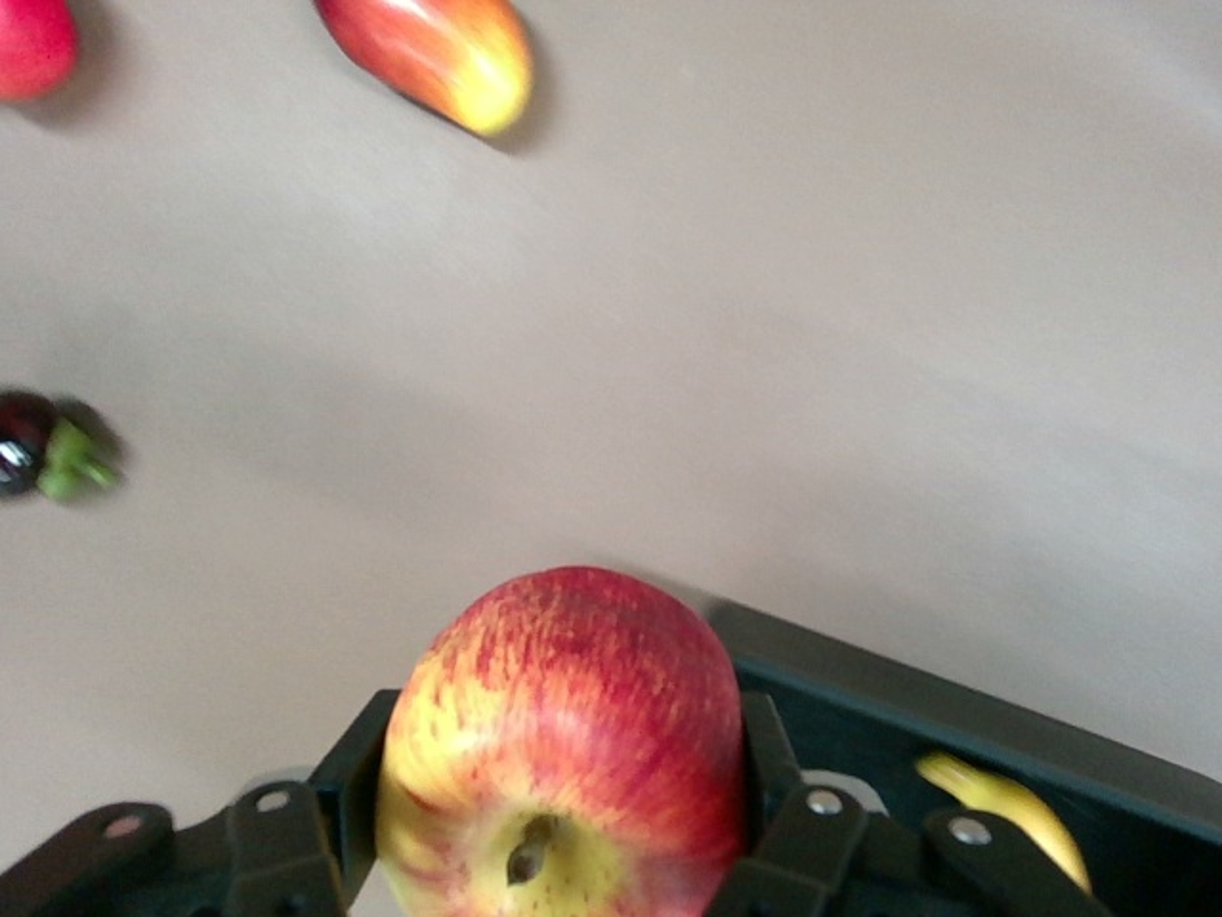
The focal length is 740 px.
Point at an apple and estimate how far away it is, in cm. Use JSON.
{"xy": [562, 774], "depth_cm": 11.4}
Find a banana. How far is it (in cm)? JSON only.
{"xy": [982, 791], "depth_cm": 38.6}
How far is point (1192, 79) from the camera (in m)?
0.347
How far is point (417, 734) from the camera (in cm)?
12.1
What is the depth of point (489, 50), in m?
0.331
